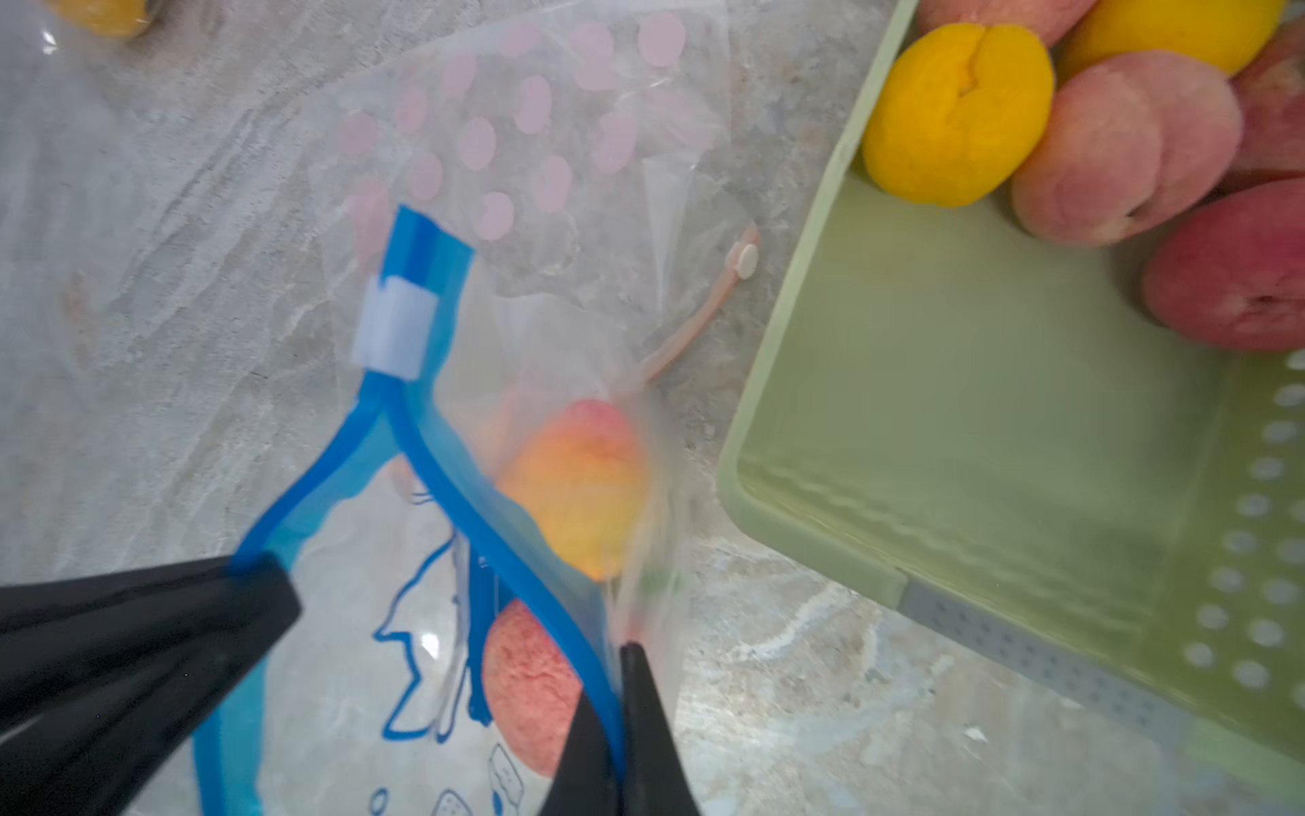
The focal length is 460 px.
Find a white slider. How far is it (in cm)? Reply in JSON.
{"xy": [395, 328], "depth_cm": 8.3}
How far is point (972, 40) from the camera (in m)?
0.186
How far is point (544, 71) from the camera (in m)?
0.255
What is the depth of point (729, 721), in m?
0.224
